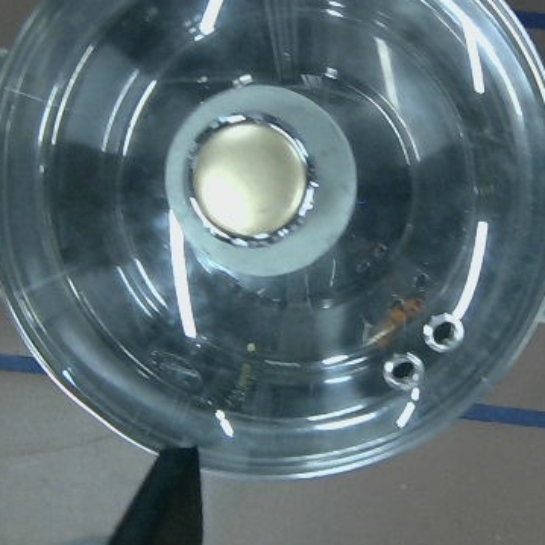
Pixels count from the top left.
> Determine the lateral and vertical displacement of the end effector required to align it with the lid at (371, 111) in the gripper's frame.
0.007 m to the left, 0.086 m up
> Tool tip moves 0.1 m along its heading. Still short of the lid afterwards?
yep
